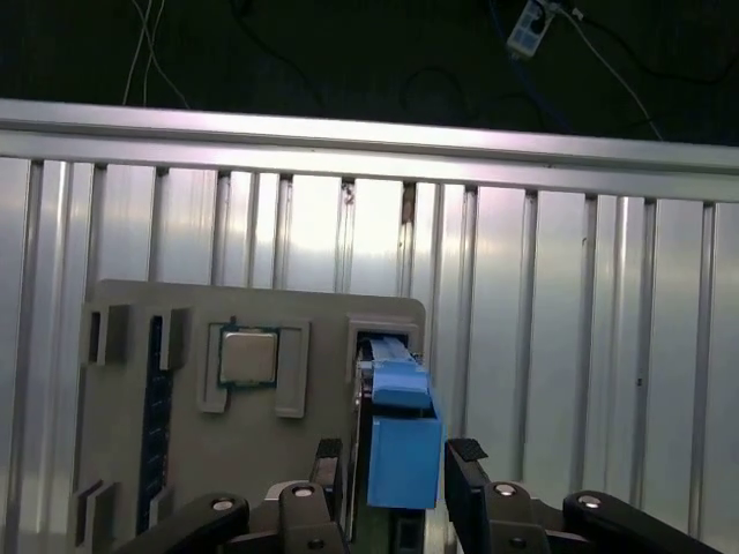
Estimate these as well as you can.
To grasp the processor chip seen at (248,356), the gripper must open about 3.3 cm.
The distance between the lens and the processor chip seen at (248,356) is 27.5 cm.
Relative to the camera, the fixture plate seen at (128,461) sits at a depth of 28.2 cm.
